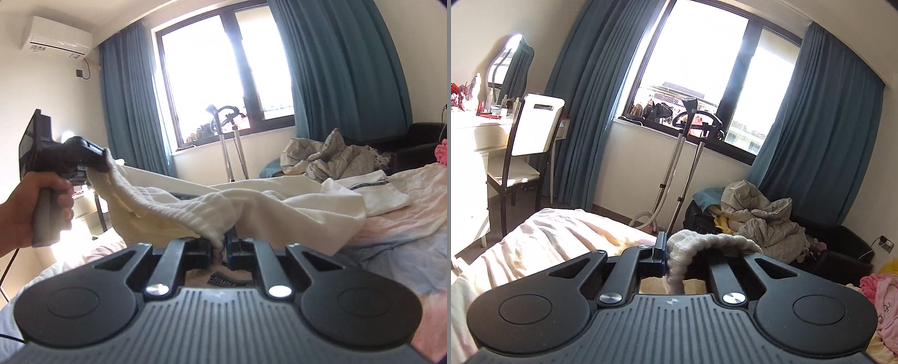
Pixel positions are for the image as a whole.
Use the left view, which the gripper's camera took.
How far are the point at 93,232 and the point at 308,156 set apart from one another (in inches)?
64.90

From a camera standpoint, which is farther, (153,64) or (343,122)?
(153,64)

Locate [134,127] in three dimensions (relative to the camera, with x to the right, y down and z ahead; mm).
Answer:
(-835, -521, 1901)

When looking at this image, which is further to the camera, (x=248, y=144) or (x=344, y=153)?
(x=248, y=144)

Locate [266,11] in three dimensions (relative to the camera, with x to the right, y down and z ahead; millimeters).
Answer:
(478, -1690, 1538)

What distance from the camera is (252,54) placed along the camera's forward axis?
1709 mm

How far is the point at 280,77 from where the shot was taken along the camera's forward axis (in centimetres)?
169.9

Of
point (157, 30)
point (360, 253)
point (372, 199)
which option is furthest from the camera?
point (157, 30)

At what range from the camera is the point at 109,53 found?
178.8 centimetres

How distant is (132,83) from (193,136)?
0.852m

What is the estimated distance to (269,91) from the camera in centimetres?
176.8

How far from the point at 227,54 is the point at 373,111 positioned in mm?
1458

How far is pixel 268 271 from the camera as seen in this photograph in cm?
6.6

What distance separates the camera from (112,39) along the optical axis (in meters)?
1.749

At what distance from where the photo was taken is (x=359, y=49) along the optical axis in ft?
4.088

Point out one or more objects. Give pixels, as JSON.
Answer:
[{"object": "bed", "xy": [405, 224]}]

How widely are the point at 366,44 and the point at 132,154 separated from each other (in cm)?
250.4

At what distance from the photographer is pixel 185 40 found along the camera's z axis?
1.836 metres
